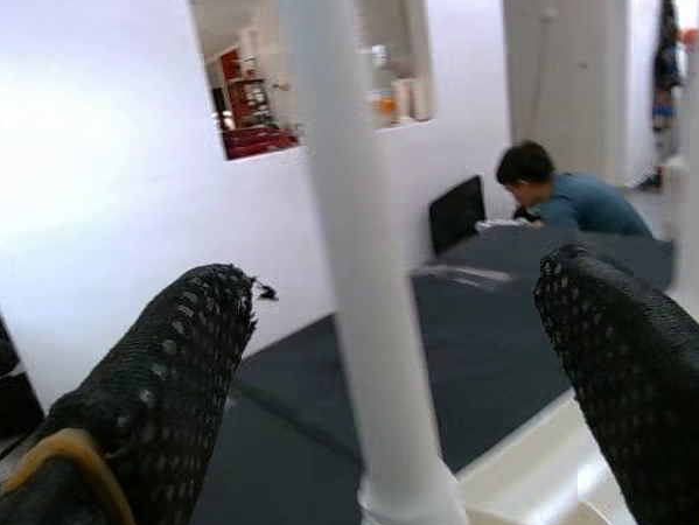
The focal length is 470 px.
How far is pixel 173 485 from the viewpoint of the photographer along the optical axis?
2.59 inches

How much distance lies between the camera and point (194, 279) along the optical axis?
3.37 inches

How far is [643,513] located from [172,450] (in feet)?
0.220

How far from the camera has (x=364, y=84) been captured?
0.513ft

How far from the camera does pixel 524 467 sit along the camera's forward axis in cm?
25.1

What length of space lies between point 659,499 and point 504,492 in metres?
0.195

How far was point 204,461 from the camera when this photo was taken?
0.246 feet

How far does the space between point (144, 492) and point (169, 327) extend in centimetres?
2.2

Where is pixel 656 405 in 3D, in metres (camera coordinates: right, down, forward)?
(0.042, 0.019, 0.064)

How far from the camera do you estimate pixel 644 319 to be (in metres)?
0.070

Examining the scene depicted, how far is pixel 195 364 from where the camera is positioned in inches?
2.86

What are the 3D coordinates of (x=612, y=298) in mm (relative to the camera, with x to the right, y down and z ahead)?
(42, 6, 75)

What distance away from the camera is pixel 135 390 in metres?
0.062

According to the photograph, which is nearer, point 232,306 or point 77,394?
point 77,394

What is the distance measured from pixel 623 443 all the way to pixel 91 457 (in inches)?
2.88

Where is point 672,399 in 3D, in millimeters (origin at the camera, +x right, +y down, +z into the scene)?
(43, 18, 62)

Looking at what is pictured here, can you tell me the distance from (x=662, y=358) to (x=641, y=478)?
1.8 cm

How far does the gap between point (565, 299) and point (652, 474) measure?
3.1 cm

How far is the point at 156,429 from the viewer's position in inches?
2.48

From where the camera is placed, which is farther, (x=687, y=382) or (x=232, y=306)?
(x=232, y=306)

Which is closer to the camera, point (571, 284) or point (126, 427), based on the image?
point (126, 427)
